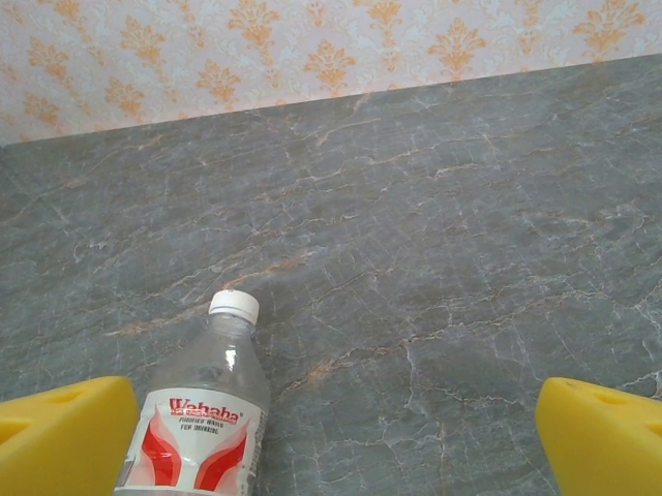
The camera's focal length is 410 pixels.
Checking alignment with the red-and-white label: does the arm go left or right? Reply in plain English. left
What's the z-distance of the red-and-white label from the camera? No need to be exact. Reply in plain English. It's roughly 0.19 m from the lens.
